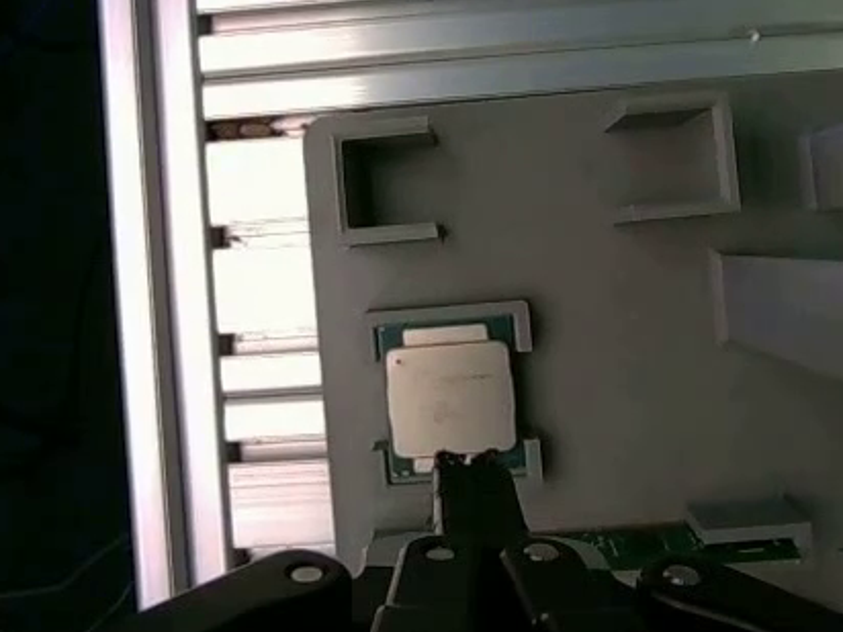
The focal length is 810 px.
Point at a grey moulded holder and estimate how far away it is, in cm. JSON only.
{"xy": [676, 133], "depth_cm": 28.7}
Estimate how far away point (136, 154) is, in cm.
30.2
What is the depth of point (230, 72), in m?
0.304
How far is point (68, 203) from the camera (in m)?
1.140
